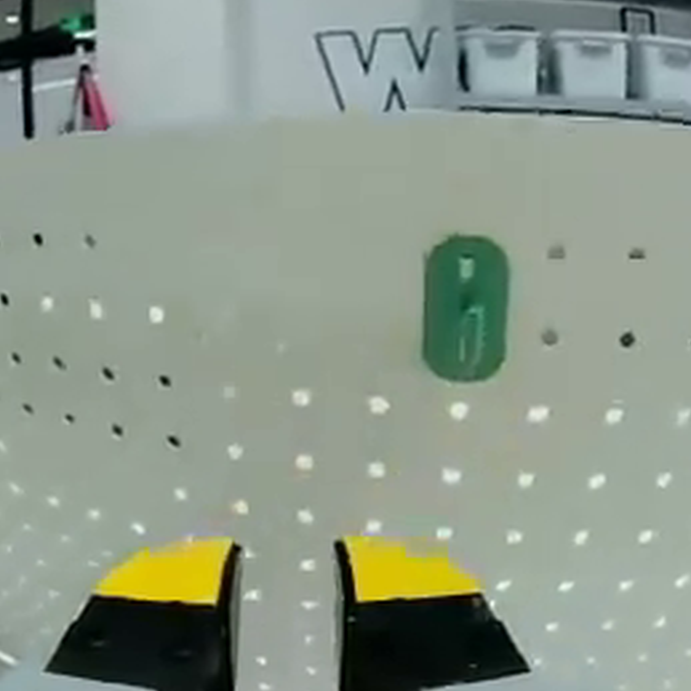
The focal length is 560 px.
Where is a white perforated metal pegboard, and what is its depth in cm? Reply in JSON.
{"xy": [225, 420], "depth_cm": 19.8}
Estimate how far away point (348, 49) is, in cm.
242.4
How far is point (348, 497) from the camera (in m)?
0.191
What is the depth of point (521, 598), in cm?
18.2
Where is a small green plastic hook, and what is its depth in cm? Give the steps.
Position in the image: (465, 308)
Edges: (422, 308), (508, 308)
Size in pixels = 508 - 422 = 86 px
Real size: about 2.6 cm
Depth = focal length * real size / size in pixels = 560 * 2.6 / 86 = 16.9 cm
